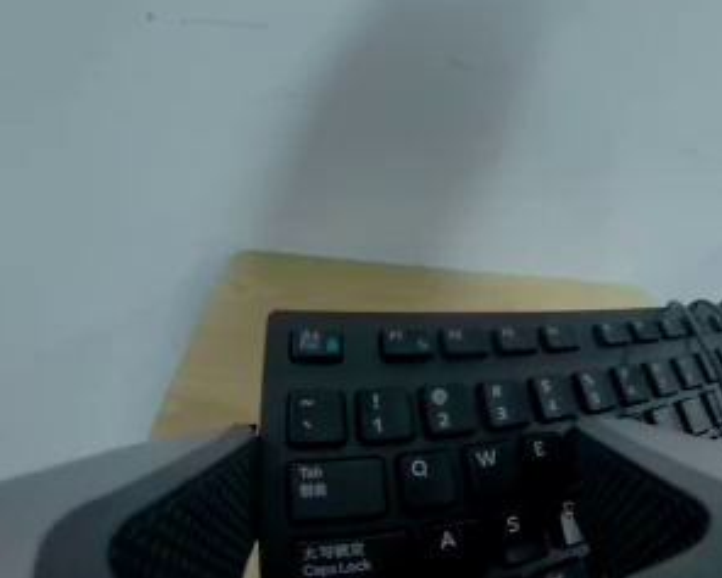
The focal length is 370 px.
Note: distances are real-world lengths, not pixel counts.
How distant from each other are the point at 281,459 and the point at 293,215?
1.065 feet

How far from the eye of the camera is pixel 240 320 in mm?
308

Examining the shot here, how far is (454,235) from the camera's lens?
42.9cm

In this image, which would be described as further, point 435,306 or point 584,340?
point 435,306

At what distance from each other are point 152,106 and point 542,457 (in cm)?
41.9

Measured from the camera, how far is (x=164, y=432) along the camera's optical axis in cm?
20.6

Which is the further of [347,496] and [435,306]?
[435,306]

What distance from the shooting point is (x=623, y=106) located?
361 mm

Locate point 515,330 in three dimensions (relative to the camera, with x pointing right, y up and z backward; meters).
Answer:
(0.051, -0.015, -0.117)

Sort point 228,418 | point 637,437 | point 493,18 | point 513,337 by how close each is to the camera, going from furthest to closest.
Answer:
point 493,18, point 228,418, point 513,337, point 637,437

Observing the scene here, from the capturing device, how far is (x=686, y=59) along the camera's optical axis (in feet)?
1.076

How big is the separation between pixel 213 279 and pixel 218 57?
0.774ft

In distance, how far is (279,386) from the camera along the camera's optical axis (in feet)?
0.368

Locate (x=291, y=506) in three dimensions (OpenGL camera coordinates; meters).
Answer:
(-0.020, -0.059, -0.095)

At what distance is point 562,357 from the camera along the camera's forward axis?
0.115m

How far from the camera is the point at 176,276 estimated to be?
411 mm

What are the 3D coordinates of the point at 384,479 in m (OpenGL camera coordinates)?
(0.005, -0.054, -0.101)

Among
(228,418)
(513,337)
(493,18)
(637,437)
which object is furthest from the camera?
(493,18)

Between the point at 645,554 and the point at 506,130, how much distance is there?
0.410 m

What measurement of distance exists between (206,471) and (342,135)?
1.137 ft

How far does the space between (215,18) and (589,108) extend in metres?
0.433

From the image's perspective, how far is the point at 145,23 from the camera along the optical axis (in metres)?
0.287

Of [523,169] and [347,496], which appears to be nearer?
[347,496]
